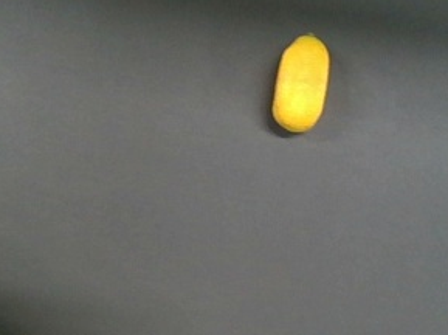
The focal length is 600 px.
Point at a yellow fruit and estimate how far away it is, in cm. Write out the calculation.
Pixel: (304, 69)
Edge pixels: (294, 132), (308, 34)
Size in the image = sqrt((308 - 294)^2 + (132 - 34)^2) = 99 px
Real size ≈ 9.1 cm
Distance = focal length * real size / size in the image = 600 * 9.1 / 99 = 55.2 cm
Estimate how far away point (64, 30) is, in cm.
57.8
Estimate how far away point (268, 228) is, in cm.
58.8
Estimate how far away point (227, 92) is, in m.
0.581
